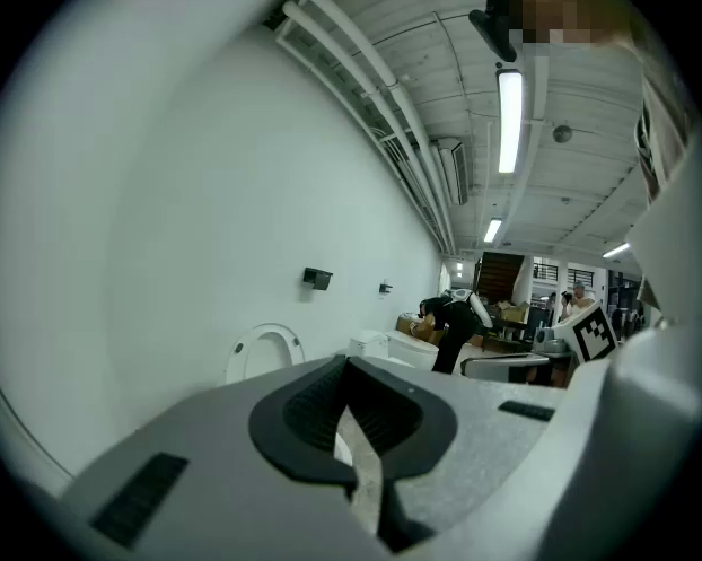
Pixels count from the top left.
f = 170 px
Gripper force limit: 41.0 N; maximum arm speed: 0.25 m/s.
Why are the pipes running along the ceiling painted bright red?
The pipes along the ceiling are not red; they are white.
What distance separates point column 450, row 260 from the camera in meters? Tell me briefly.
The depth of point column 450, row 260 is 5.68 meters.
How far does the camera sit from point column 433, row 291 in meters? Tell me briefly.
The distance from the camera to point column 433, row 291 is 4.96 meters.
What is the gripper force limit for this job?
The gripper force limit is 41.0 N.
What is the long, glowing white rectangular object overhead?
A ceiling light.
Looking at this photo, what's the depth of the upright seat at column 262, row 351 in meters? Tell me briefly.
The upright seat at column 262, row 351 has a depth from the camera of 0.64 meters.
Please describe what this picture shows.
A wide-angle view from a gripper with dark jaws shows a white-walled room containing a toilet with its lid raised, a person in dark trousers bending over, and exposed pipes and lights along the ceiling.
